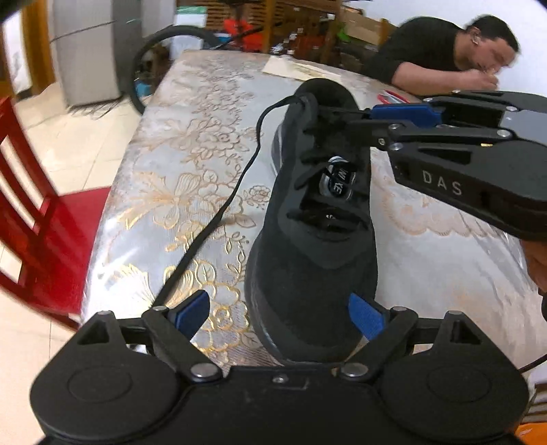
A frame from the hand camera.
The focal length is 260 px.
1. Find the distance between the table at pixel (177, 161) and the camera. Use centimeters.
27.0 cm
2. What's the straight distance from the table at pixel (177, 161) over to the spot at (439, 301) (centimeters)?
34.1 cm
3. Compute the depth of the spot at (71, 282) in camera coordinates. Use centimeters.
44.1 cm
